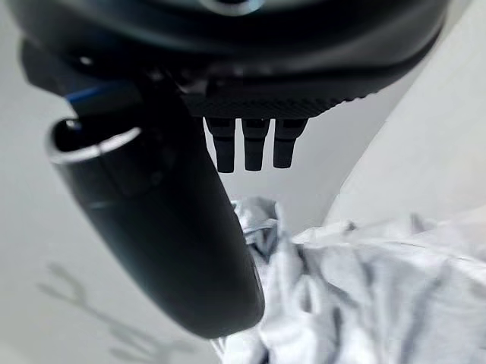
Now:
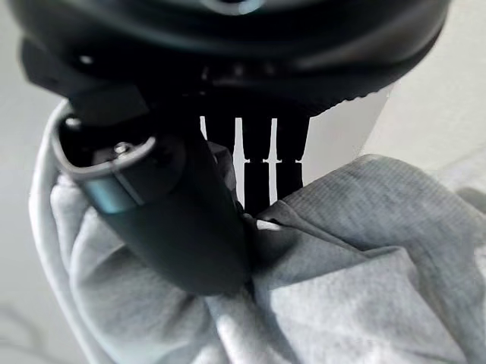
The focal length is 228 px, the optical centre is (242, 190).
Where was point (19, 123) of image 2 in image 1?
hidden
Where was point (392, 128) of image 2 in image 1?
[373, 162]
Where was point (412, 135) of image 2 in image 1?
[384, 172]
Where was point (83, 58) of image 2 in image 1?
on the gripper
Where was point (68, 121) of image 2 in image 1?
on the gripper
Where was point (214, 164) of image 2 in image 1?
on the gripper
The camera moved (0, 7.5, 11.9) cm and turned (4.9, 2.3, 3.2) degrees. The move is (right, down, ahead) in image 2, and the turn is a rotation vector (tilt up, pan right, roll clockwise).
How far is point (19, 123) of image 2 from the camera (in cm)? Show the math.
Same point in image 1: hidden, so can't triangulate
Estimated depth ~ 41.5 cm
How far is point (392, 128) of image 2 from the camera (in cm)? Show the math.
Same point in image 1: (373, 162)
Lens distortion: small
With the camera's turn undone = (373, 162) rotated by (-4.9, -2.3, -3.2) degrees = (359, 175)
Disparity in y = 175 - 128 = 47 px
Pixels from centre = 175 - 190 = -15 px
Depth = (focal length * move down - pixels from centre * move ahead) / disparity = (228 * 7.5 - (-15) * 11.9) / 47 = (1710 - (-178.5)) / 47 = 1888.5 / 47 = 40.2 cm
